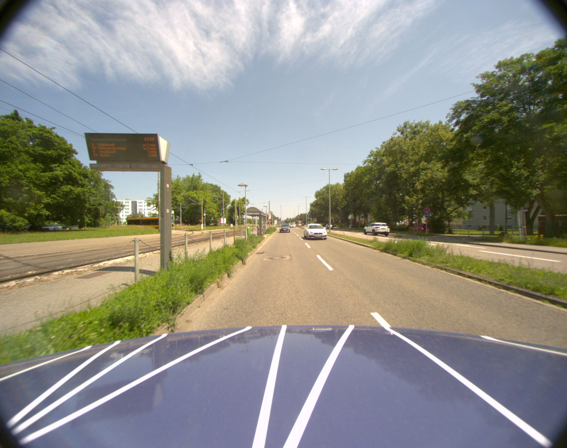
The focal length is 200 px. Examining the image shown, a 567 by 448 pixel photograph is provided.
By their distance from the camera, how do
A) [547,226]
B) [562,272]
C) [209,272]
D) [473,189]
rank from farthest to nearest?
[473,189] > [547,226] > [562,272] > [209,272]

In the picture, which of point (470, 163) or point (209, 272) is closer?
point (209, 272)

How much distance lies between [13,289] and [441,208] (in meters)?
36.9

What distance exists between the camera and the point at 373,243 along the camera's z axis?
13202 millimetres

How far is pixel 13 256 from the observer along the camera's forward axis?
867 cm

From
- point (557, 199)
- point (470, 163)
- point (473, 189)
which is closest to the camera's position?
point (470, 163)

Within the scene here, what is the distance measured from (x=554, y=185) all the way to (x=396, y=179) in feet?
58.4

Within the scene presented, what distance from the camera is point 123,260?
8825 mm

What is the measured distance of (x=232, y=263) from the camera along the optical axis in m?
7.17

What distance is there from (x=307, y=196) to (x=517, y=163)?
133ft

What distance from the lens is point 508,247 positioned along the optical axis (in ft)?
40.8

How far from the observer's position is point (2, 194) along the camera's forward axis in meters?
21.5

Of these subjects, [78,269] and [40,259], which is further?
[40,259]

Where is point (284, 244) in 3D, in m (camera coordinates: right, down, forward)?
(-0.02, 1.41, 15.37)

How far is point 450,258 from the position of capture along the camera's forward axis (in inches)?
253

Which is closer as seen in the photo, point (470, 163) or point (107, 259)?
point (107, 259)

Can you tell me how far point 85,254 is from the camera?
10156 mm

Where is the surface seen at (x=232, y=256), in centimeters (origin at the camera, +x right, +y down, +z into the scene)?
(-202, 118, 767)

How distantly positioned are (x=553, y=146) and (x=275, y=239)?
882 inches

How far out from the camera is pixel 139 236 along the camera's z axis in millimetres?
22088

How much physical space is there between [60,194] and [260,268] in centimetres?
3801

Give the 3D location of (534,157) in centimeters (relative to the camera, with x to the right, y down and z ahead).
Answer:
(1765, -485, 1408)

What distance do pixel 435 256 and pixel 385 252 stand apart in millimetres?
2740
